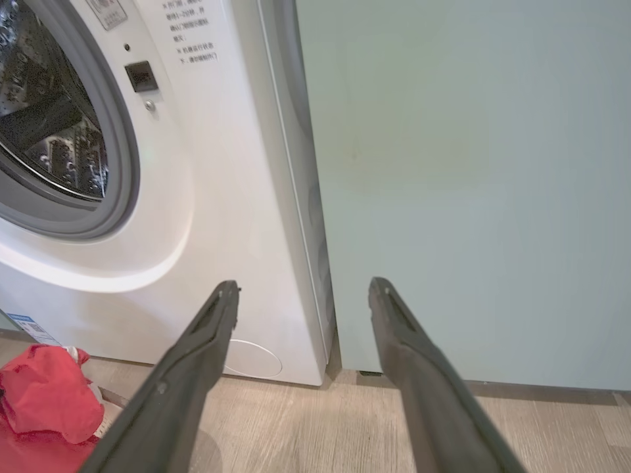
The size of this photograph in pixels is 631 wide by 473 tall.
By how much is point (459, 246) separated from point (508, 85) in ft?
0.452

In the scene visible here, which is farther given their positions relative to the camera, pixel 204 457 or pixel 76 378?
pixel 204 457

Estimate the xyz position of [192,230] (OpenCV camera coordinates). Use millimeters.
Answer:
(-128, -6, 328)

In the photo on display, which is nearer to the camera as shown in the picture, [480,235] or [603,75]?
[603,75]

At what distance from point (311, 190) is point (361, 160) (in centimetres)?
5.9

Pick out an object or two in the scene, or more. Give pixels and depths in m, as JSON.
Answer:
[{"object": "steel drum", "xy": [31, 111], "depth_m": 0.509}]

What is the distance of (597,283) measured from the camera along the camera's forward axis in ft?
0.981

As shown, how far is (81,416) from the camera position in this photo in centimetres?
32.6

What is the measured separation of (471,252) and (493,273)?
0.036m

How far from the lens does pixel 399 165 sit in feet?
0.836

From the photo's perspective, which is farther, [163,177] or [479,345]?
[479,345]

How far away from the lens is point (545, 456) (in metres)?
0.422

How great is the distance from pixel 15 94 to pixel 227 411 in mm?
640

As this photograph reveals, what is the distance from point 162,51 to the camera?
8.59 inches

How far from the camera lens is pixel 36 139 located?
1.622 feet

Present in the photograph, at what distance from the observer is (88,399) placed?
33.8 cm

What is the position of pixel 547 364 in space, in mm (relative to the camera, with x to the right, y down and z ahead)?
(276, 153, 385)

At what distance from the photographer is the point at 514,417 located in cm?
46.7
